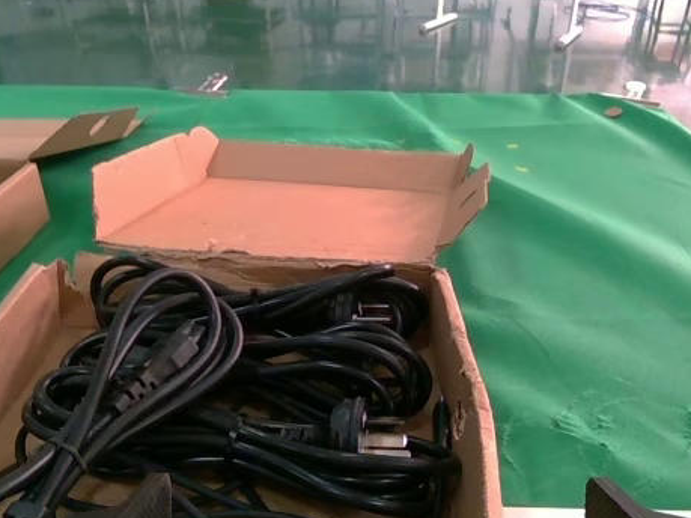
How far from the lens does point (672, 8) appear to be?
11.997 ft

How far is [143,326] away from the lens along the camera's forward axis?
0.924ft

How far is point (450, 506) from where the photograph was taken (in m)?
0.240

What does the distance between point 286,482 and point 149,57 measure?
9.815ft

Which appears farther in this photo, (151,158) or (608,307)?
(151,158)

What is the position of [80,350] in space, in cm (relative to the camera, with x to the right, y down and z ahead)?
(-14.4, 5.0, 32.4)

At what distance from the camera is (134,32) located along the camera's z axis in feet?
10.566

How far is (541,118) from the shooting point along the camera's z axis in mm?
648

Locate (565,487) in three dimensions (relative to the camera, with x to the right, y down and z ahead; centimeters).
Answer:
(10.2, 10.5, 27.1)

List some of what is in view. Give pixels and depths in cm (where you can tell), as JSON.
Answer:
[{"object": "cords", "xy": [222, 383]}, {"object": "box wall", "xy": [474, 443], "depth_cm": 22.4}]

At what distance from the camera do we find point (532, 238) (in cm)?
44.4

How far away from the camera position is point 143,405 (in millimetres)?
248

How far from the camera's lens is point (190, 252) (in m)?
0.381

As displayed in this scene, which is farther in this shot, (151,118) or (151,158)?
(151,118)

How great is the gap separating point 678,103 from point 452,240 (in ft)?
8.430

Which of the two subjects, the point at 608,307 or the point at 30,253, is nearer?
the point at 608,307

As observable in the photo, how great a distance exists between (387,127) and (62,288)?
0.374 metres

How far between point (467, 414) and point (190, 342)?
0.429ft
